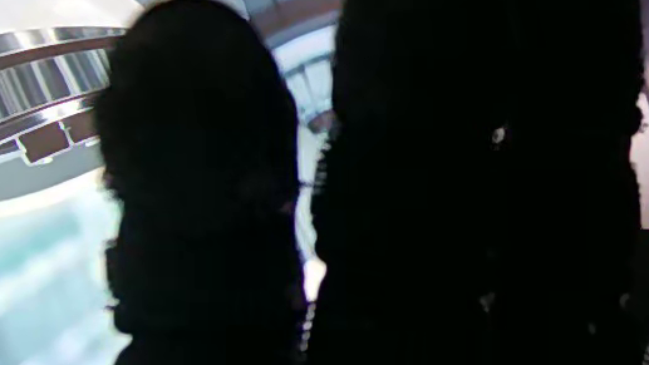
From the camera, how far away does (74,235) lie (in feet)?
2.52

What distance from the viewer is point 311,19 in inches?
47.92

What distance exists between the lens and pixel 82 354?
75.4 centimetres

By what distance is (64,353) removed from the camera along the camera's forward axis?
739 mm

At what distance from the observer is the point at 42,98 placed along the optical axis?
0.76m

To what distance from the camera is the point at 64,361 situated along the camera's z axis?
2.419ft

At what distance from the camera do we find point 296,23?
3.928ft
